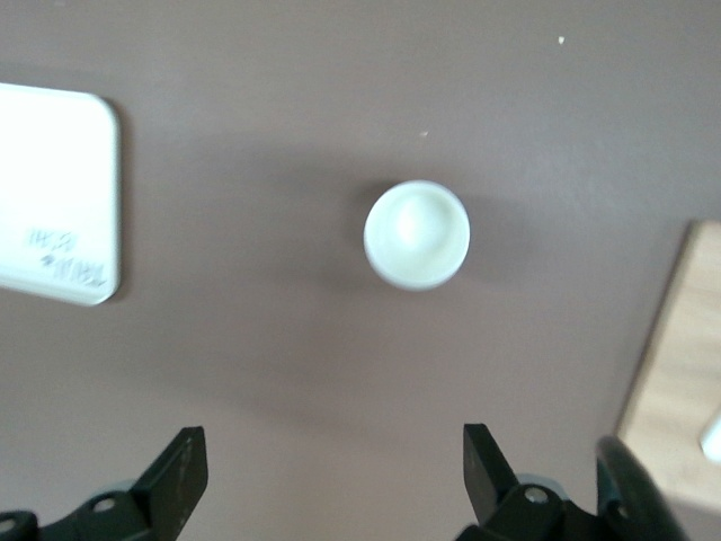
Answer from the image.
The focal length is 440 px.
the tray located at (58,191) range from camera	18.5 inches.
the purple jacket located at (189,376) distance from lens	No purple jacket in view.
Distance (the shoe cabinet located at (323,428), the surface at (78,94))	Not found.
